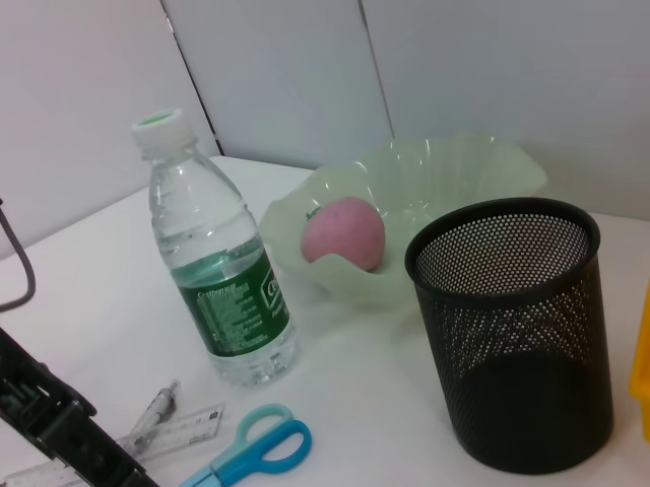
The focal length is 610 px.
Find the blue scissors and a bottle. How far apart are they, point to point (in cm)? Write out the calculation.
Blue scissors: pixel (242, 459), depth: about 33.7 cm
Bottle: pixel (210, 248), depth: about 35.7 cm
Gap in the image plane: about 11.7 cm
Depth gap = 35.7 - 33.7 = 2.0 cm
Distance = sqrt(gap in the image plane^2 + depth gap^2) = sqrt(11.7^2 + 2.0^2) = 11.9 cm
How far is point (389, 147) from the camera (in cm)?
55.5
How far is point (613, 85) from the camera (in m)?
0.41
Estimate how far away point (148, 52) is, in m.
0.83
